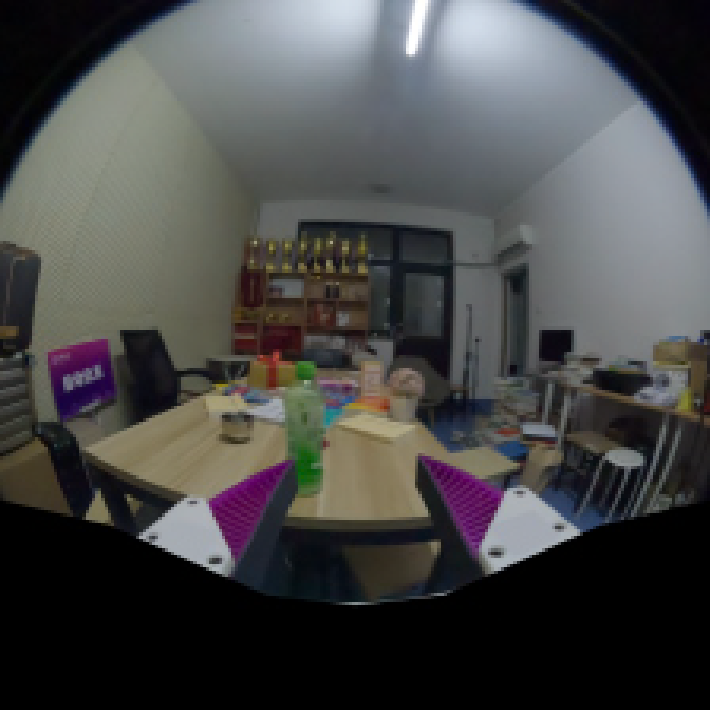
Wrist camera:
Q1. distance from camera to the point at x=534, y=201? Report lengths in feet. A rough figure will do.
A1. 9 feet

Q2. Give a pixel on a monitor, and its distance along the optical axis in feet.
A2. x=559, y=347, 8 feet

Q3. Please determine how far apart the point at x=366, y=153 and the point at x=467, y=242 are. Report lengths in feet. A rough figure will do.
A3. 7 feet

